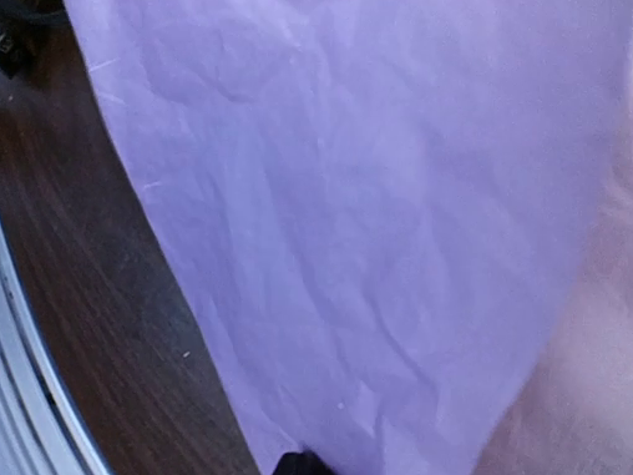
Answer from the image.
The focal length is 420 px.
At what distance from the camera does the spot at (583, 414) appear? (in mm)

97 mm

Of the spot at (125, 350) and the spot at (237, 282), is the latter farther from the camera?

nope

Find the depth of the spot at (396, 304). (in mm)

120 mm

